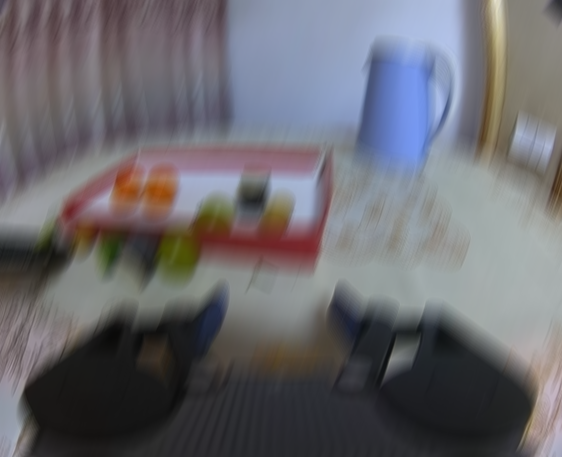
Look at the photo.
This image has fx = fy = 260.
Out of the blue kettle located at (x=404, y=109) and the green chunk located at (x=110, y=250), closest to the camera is the green chunk.
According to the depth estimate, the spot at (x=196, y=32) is 1003 millimeters from the camera.
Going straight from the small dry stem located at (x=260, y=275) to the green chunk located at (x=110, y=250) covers 137 millimeters.
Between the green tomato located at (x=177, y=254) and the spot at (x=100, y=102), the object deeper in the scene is the spot at (x=100, y=102).
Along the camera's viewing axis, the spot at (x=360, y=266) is 217 millimeters out.
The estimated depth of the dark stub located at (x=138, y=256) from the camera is 188 millimeters.
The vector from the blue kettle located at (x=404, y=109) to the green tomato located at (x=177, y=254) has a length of 444 millimeters.
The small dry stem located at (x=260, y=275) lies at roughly 210 millimeters from the camera.
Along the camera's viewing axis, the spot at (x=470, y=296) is 175 millimeters out.
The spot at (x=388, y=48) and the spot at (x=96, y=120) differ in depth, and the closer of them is the spot at (x=388, y=48).
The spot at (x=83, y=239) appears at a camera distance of 228 millimeters.
